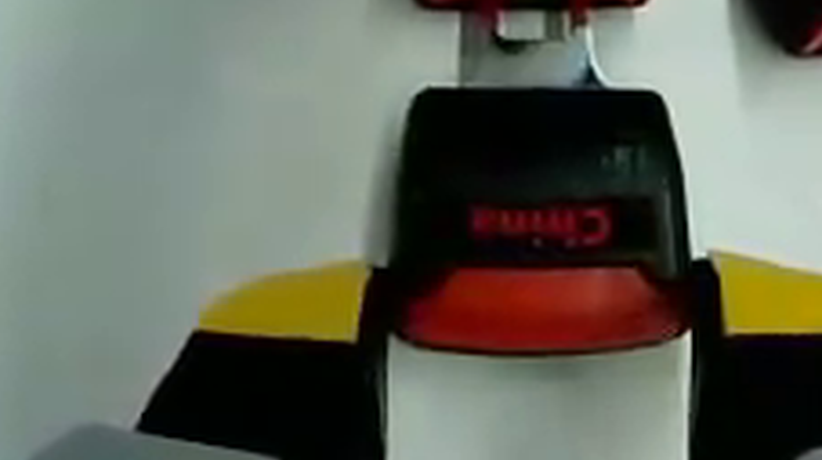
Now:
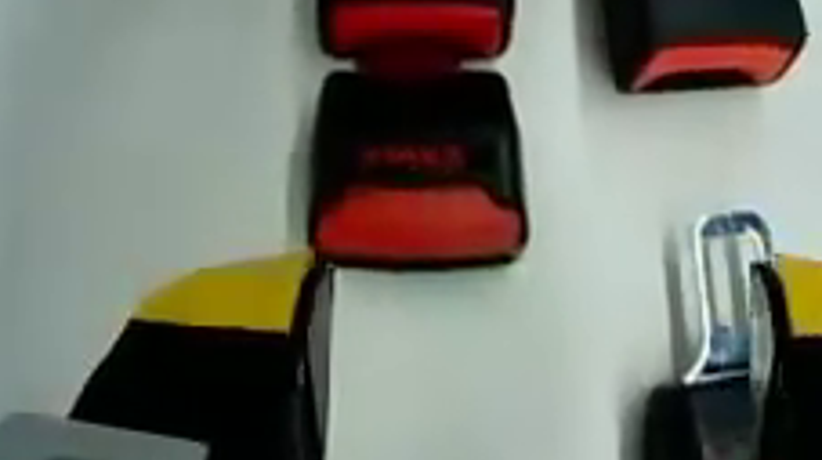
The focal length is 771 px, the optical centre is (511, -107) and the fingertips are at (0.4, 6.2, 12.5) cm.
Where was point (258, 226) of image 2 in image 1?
[331, 223]
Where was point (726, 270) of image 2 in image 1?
out of view
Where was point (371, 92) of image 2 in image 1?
[475, 106]
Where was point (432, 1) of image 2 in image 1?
out of view
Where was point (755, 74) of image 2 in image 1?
out of view
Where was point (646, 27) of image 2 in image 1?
out of view
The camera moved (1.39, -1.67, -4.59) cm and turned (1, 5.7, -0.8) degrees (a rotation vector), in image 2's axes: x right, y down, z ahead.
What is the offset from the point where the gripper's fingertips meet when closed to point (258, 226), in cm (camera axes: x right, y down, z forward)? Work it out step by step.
Match in image 1: (331, 223)
Lens distortion: too large to triangulate
Depth by eye ≈ 17.8 cm
Right of the camera ≈ -6.5 cm
Down from the camera ≈ 8.6 cm
From the fingertips = (right, down, depth) - fingertips = (-6.5, 8.6, 17.8) - (0.4, 6.2, 12.5) = (-6.9, 2.4, 5.3) cm
Is that point where the fingertips would close? no
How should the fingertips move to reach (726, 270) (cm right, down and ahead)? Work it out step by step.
Match in image 1: out of view, so can't triangulate
Depth by eye ≈ 18.5 cm
Right of the camera ≈ 5.8 cm
Down from the camera ≈ 10.2 cm
From the fingertips = (right, down, depth) - fingertips = (5.8, 10.2, 18.5) - (0.4, 6.2, 12.5) = (5.4, 4.0, 6.0) cm
Is that point where the fingertips would close? no
